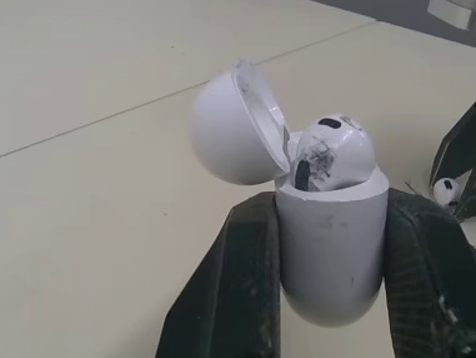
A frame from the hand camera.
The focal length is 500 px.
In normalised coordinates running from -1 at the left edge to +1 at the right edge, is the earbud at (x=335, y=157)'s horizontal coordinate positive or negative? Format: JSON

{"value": "positive"}

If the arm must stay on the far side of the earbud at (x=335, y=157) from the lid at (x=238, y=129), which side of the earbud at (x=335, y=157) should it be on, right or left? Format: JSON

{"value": "right"}

